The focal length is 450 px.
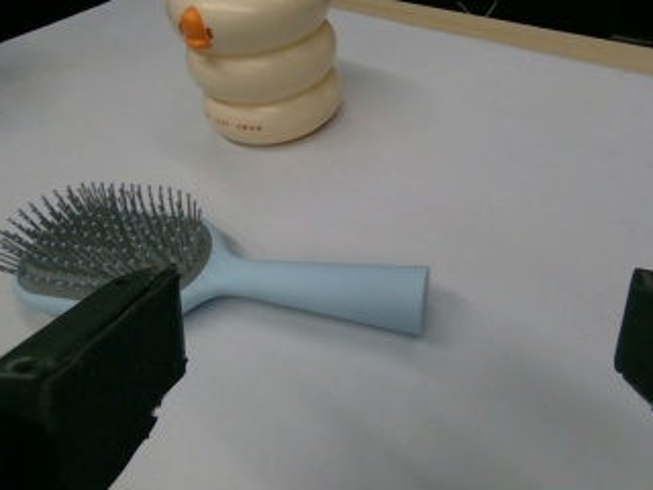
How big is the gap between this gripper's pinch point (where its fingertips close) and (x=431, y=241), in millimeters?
133

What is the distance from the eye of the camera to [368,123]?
325 millimetres

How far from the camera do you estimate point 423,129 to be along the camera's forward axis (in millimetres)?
311

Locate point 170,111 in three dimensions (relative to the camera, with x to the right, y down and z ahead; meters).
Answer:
(-0.128, -0.110, 0.374)

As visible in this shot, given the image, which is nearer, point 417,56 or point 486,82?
point 486,82

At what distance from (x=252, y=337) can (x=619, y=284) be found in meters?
0.178

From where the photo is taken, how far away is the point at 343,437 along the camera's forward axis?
176 mm

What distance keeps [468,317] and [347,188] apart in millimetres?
114

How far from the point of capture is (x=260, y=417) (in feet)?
0.615

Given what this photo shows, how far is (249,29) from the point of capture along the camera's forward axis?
256 mm

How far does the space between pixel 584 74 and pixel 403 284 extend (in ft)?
0.886

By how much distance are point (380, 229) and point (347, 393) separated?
97 millimetres

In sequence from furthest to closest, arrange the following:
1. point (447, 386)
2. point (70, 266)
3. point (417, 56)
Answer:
point (417, 56) > point (70, 266) > point (447, 386)

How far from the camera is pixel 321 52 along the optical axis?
287mm

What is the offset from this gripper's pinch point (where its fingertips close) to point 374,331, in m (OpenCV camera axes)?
(0.007, 0.034, 0.095)

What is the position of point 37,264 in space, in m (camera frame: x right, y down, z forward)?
(-0.146, 0.010, 0.234)

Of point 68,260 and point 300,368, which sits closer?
point 300,368

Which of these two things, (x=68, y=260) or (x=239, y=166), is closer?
(x=68, y=260)

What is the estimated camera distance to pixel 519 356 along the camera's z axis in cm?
18.7

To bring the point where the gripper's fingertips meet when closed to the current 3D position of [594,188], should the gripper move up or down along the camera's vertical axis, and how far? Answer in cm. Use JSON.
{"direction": "up", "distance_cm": 3.9}

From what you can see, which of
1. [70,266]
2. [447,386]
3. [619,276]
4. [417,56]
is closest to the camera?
[447,386]

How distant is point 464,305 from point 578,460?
7.7cm

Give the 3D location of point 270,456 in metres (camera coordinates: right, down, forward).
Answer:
(-0.022, 0.083, 0.176)

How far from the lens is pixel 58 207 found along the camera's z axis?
12.00 inches

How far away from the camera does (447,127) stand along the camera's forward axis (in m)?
0.308

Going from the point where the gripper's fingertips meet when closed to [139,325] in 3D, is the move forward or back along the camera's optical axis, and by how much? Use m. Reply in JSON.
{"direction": "back", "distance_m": 0.038}

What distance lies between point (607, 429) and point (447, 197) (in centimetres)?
14.4
